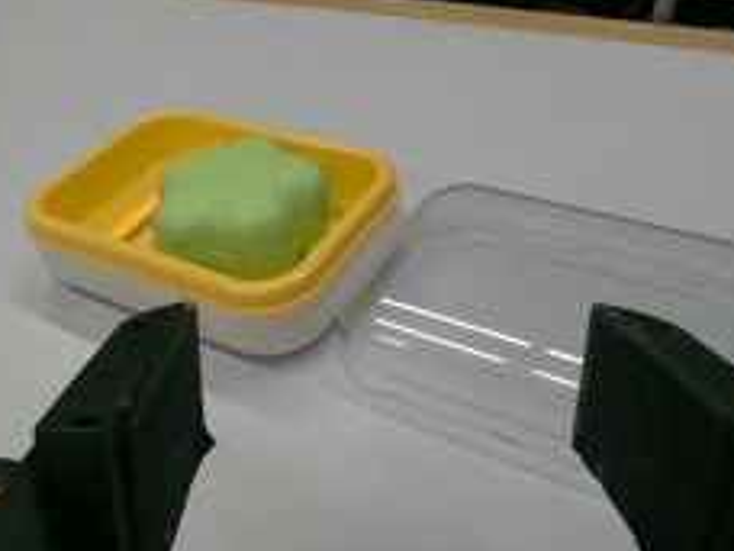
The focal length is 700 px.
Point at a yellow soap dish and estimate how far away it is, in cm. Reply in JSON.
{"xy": [262, 317], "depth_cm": 22.2}
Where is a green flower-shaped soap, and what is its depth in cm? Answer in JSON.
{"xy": [243, 204], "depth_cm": 23.7}
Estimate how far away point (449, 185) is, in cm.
31.3
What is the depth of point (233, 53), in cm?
43.7
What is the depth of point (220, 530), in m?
0.20
